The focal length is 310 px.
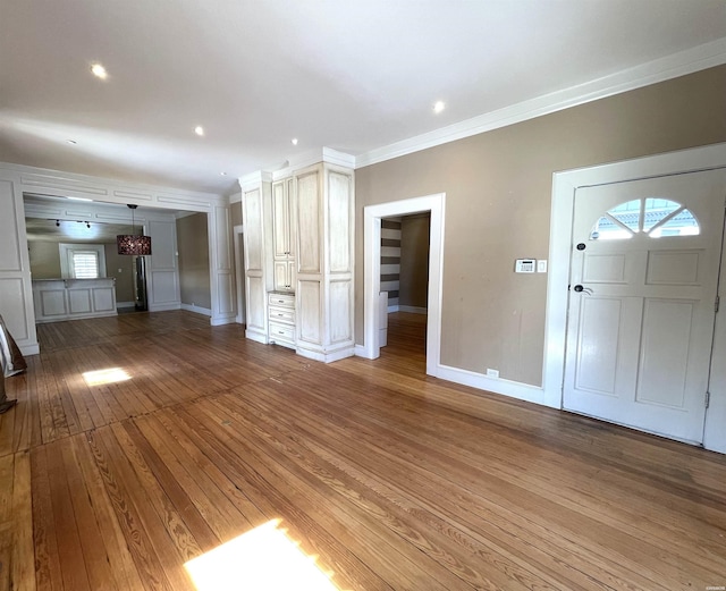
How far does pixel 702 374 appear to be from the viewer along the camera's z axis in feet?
7.59

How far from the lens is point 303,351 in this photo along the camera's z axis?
15.5ft

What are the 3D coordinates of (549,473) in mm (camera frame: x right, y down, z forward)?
(1244, 1188, 2064)

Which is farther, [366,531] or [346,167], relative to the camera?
[346,167]

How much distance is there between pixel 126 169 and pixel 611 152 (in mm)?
6457

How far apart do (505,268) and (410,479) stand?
2.21 m

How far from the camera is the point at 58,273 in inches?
385

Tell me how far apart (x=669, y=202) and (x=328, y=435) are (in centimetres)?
325

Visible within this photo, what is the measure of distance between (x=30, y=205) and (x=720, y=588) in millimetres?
11527

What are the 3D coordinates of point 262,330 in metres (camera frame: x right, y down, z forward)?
(-1.82, 0.64, 5.61)

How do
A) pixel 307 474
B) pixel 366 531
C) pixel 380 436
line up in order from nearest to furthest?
pixel 366 531 < pixel 307 474 < pixel 380 436

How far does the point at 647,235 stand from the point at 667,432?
1.58 m

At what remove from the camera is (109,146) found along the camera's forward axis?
13.1 feet

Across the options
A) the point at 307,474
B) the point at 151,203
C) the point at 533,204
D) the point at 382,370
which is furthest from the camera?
the point at 151,203

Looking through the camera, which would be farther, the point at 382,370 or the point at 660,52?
the point at 382,370

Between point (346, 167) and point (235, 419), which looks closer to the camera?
point (235, 419)

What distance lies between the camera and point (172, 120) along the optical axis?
327 cm

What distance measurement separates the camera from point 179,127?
3.44 meters

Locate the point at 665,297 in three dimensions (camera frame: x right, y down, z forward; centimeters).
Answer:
(238, 2, 243)

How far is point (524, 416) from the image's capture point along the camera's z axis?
2814 mm

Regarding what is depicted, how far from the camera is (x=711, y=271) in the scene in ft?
7.40

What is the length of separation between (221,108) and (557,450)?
4.16 m

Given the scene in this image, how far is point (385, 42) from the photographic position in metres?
2.11
